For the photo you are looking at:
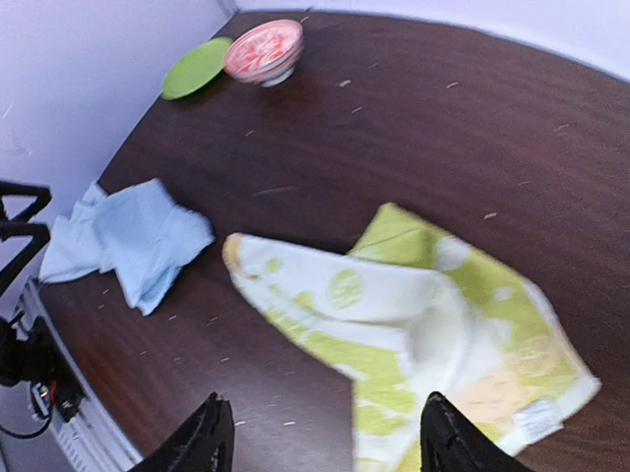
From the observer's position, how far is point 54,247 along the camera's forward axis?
425 millimetres

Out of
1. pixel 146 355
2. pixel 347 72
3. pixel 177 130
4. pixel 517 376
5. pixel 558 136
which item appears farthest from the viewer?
pixel 177 130

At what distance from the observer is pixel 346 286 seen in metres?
0.271

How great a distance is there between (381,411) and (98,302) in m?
0.394

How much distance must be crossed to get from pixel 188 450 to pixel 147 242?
0.334m

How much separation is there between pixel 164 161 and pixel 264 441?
0.398 meters

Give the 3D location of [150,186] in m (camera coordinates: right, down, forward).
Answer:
(-0.215, -0.060, 0.382)

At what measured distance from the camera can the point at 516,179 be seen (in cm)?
29.1

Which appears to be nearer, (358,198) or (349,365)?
(349,365)

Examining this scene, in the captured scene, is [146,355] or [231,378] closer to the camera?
[231,378]

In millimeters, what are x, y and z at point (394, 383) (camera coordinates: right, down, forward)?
(59, 119, 245)

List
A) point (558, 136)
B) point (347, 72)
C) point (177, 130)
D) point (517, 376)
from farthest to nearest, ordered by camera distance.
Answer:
point (177, 130), point (347, 72), point (558, 136), point (517, 376)

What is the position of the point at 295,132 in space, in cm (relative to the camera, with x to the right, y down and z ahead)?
(-3.0, -12.5, 39.7)

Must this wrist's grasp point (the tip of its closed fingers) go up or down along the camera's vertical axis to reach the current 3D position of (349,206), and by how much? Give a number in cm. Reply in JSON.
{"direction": "up", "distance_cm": 8.3}

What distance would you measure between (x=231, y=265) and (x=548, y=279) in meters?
0.298

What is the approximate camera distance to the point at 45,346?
1.212ft

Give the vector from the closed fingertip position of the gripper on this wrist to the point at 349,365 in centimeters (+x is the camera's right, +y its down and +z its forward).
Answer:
(2.2, 4.8, 15.4)

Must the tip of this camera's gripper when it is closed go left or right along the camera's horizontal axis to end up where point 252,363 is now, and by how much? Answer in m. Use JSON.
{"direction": "left", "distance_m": 0.066}

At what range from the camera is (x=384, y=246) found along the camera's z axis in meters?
0.267

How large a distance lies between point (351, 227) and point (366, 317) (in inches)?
3.90

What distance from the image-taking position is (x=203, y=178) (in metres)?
0.414

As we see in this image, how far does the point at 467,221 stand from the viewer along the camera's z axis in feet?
0.958

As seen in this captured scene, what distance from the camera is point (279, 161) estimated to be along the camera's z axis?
0.385 m

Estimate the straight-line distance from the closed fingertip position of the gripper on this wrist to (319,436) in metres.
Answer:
0.204

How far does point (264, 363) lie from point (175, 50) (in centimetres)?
63.5

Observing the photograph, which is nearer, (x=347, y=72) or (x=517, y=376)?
(x=517, y=376)

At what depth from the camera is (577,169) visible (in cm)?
27.3
